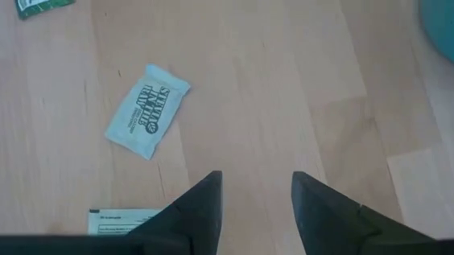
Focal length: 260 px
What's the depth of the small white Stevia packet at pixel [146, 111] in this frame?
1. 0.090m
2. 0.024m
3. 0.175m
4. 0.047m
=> 3. 0.175m
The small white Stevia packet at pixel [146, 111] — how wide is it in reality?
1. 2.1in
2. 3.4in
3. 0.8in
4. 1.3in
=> 4. 1.3in
